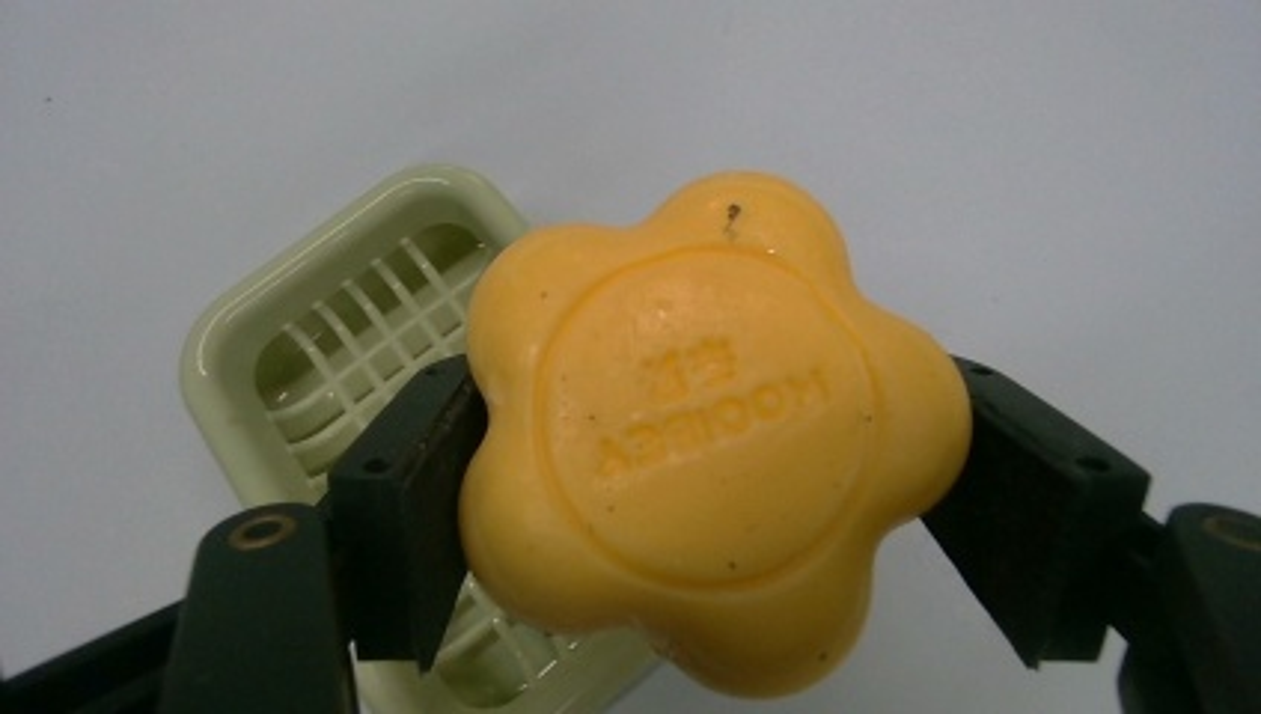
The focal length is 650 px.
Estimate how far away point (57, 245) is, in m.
0.189
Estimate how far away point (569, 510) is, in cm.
6.7
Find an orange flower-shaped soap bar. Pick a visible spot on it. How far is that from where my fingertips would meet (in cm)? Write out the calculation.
Where the fingertips would meet: pixel (685, 400), depth: about 11.4 cm
Orange flower-shaped soap bar: pixel (733, 426), depth: about 6.8 cm
Ahead = object depth - fingertip depth = 6.8 - 11.4 = -4.6 cm
Right of the fingertips: about 0.1 cm
Down from the fingertips: about 0.0 cm
Straight-line distance = sqrt(ahead^2 + right^2 + down^2) = sqrt((-4.6)^2 + 0.1^2 + 0.0^2) = 4.6 cm
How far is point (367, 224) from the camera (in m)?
0.154
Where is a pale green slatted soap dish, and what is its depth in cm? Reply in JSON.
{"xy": [322, 334], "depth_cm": 16.2}
